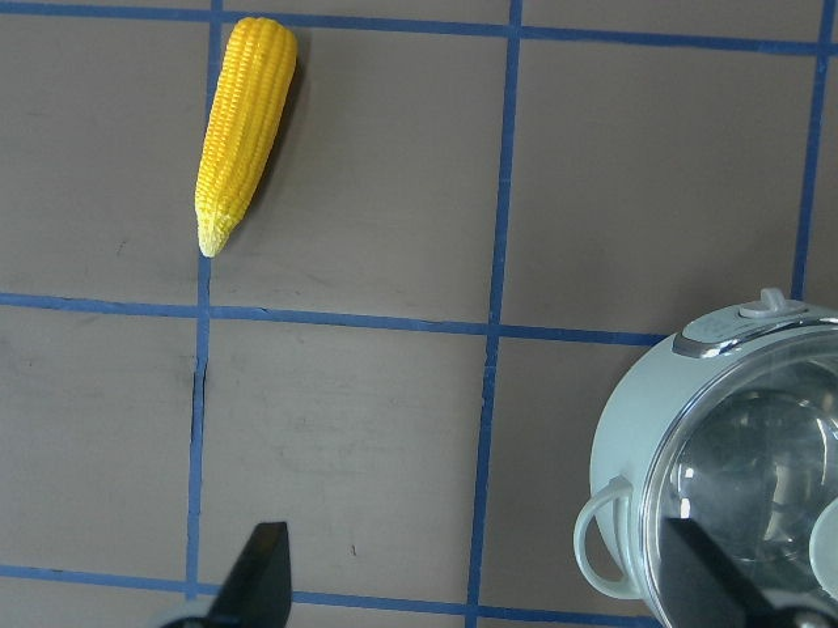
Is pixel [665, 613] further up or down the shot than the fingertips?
down
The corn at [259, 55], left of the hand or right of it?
left
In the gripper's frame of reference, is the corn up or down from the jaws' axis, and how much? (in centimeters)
up by 21.7 centimetres
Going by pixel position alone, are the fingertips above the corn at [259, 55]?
no
